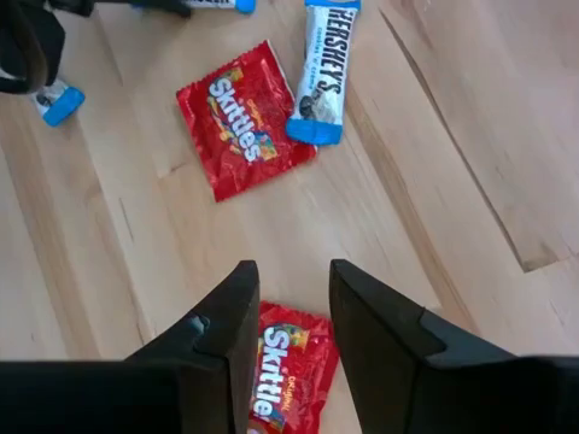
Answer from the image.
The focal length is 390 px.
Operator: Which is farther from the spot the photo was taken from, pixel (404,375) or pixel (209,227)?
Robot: pixel (209,227)
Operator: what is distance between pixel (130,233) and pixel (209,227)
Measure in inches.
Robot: 2.4 inches
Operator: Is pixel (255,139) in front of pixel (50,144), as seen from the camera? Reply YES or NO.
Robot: YES
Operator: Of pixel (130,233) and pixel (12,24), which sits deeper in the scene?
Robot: pixel (130,233)
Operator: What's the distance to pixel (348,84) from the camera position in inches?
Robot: 9.3 inches
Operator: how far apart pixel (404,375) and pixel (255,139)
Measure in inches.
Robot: 7.8 inches
